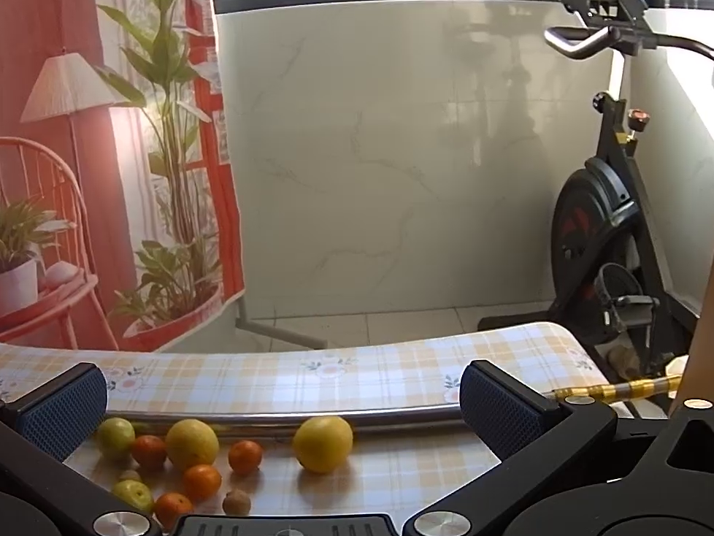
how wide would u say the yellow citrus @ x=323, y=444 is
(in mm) About 62 mm.
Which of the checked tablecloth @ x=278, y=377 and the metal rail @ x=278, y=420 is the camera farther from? The checked tablecloth.
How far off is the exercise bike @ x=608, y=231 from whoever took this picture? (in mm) About 1103 mm.
